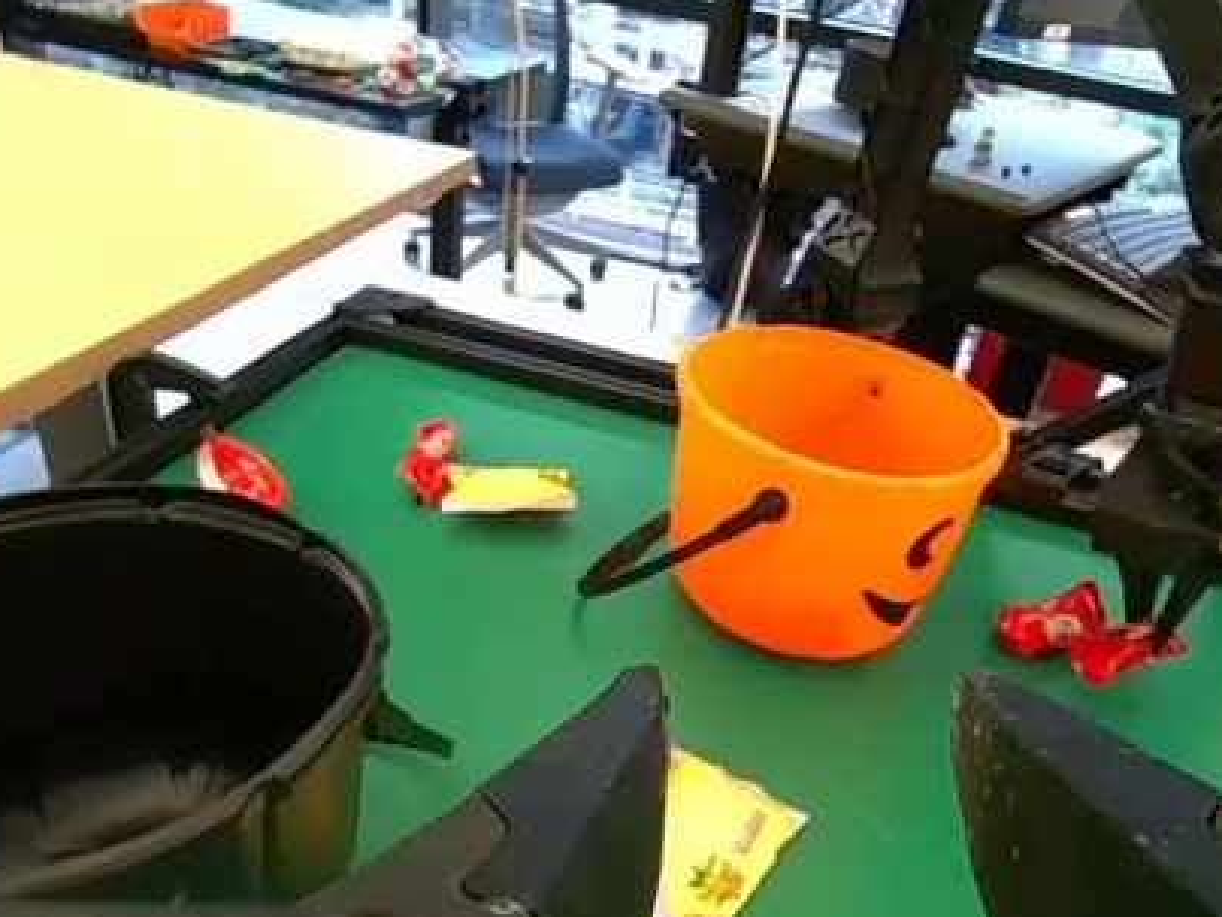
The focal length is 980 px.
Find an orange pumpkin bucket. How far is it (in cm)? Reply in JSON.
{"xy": [875, 446], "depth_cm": 60.3}
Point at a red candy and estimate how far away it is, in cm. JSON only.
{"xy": [1042, 624], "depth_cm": 57.2}
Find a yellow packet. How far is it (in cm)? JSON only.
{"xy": [733, 827], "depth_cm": 43.1}
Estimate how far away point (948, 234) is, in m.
1.006
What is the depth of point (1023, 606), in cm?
58.6
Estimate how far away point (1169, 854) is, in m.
0.064
